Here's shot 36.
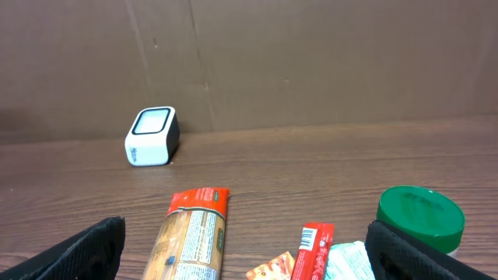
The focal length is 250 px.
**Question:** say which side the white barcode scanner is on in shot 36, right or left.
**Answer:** Left

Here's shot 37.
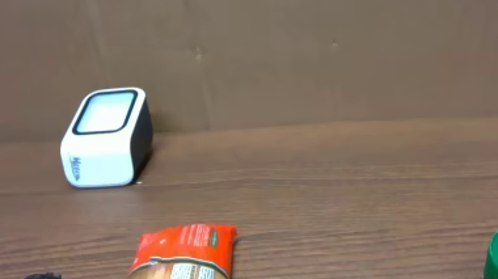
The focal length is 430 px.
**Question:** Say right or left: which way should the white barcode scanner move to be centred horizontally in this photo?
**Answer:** Right

